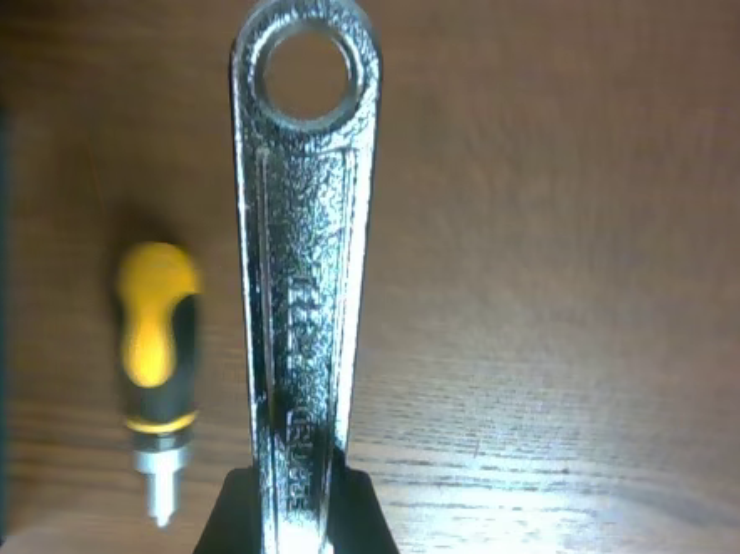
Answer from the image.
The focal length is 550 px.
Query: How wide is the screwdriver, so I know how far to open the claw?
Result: Width-wise, the screwdriver comes in at 0.9 inches.
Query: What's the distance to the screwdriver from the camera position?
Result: The distance between the camera and the screwdriver comes out to 7.2 inches.
